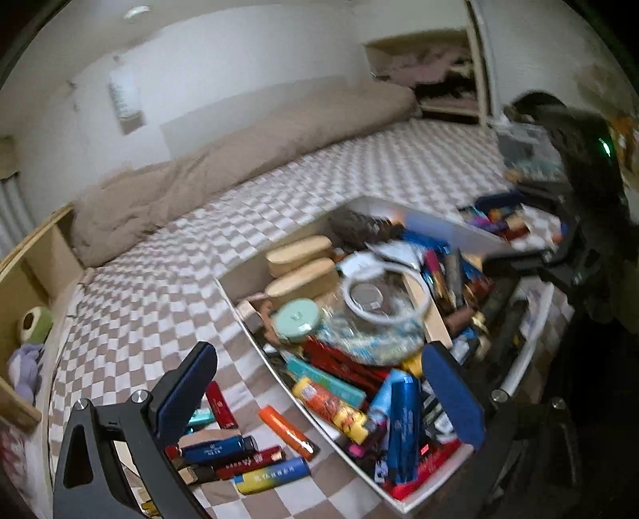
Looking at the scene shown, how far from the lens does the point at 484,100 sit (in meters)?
0.801

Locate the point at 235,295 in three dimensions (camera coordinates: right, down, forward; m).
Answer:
(-0.108, 0.028, 0.314)

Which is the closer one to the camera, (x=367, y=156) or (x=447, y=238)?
(x=447, y=238)

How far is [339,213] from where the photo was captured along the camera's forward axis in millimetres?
360

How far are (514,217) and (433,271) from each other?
0.365 m

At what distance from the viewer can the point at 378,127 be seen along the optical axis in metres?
1.091

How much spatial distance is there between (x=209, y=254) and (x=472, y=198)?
0.668 meters

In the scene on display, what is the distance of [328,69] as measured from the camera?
44.87 inches

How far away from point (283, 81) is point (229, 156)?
0.630 m

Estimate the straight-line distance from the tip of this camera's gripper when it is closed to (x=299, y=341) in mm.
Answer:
110

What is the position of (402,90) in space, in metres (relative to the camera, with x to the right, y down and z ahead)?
(0.499, -1.067, 1.066)

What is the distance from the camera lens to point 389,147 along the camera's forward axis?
896 mm

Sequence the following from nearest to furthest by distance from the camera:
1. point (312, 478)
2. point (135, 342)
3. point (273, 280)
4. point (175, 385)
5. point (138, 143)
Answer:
point (175, 385) → point (312, 478) → point (273, 280) → point (135, 342) → point (138, 143)

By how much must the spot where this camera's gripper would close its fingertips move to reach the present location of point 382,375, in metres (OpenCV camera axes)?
(0.055, 0.051, 0.060)

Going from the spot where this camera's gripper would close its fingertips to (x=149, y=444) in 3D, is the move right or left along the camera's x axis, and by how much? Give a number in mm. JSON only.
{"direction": "left", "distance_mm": 47}

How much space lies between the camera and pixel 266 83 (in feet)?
3.363

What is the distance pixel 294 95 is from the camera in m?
1.139

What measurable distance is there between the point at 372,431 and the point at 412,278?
154 mm

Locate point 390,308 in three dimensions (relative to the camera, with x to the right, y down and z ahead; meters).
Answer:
(0.069, 0.032, 0.221)

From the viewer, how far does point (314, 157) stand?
0.983m

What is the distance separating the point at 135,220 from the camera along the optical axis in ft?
2.411

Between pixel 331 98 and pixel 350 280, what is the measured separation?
4.311 ft

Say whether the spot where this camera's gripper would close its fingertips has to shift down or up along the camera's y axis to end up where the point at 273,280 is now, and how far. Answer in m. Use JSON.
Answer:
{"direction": "up", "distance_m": 0.025}

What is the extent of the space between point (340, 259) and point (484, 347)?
0.210 m

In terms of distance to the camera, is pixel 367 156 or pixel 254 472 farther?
pixel 367 156

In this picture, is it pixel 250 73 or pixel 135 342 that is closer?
pixel 135 342

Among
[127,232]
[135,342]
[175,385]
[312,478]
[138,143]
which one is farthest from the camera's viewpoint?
[138,143]
